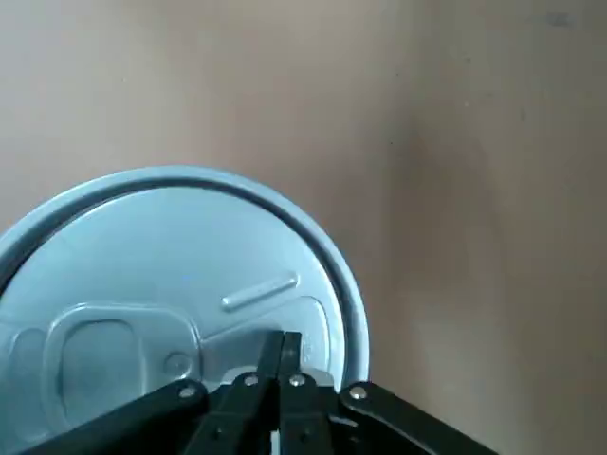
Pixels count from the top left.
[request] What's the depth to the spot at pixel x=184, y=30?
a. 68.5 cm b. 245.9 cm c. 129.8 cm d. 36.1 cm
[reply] d
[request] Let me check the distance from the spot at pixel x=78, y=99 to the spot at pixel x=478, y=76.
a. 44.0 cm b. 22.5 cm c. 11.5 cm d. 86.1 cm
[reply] a
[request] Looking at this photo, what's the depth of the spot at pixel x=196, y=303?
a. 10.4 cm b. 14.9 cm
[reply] b
